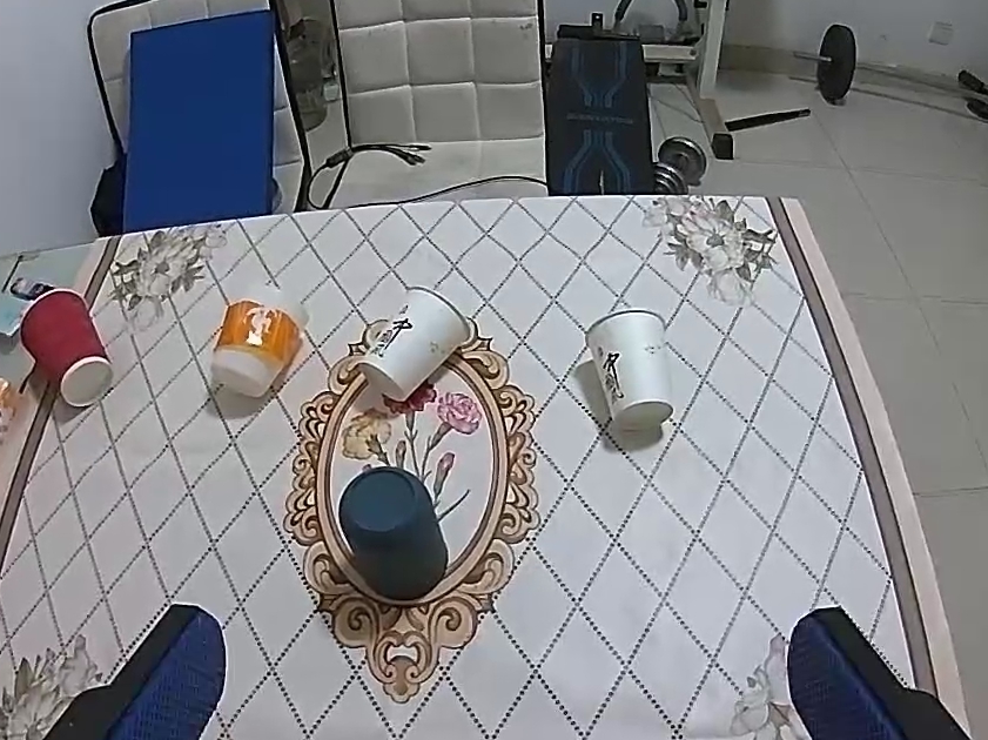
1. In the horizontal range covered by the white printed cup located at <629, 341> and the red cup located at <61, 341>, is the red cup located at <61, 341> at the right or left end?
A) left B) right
A
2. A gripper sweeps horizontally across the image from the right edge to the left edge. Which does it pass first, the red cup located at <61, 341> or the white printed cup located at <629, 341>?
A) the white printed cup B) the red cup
A
